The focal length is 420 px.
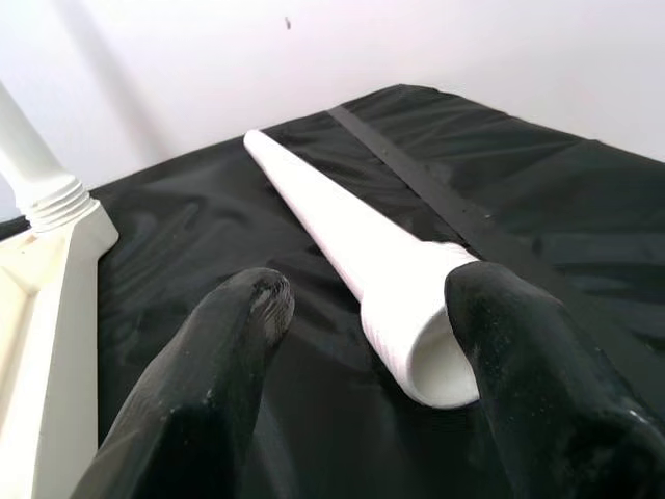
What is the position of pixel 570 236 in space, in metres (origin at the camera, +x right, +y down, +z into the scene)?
(0.133, -0.003, 0.229)

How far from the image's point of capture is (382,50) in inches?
21.76

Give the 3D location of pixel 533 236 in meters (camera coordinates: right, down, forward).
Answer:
(0.117, -0.003, 0.238)

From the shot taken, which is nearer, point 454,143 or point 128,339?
point 128,339

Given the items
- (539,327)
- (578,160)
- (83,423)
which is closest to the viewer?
(539,327)

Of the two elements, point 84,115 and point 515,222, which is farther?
point 84,115

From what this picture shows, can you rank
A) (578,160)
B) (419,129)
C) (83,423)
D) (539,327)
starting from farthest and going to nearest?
(419,129), (578,160), (83,423), (539,327)

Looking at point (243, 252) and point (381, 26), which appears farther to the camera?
point (381, 26)

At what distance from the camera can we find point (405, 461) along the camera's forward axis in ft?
0.490

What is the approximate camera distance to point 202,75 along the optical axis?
56.7 centimetres

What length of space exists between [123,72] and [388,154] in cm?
38.9

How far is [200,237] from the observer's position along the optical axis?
1.162ft

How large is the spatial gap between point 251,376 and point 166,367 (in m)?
0.016

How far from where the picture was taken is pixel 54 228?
0.365 metres

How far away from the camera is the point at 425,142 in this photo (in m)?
0.395

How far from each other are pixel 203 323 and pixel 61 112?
2.060 ft

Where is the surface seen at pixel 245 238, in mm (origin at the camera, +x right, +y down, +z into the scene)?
(-67, -3, 329)

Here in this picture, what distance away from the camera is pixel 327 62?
1.867ft

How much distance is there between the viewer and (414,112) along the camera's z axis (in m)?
0.474

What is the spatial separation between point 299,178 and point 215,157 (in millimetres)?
265

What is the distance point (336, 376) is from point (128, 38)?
54.0 centimetres

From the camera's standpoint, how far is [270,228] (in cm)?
33.0

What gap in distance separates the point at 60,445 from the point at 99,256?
0.798 feet
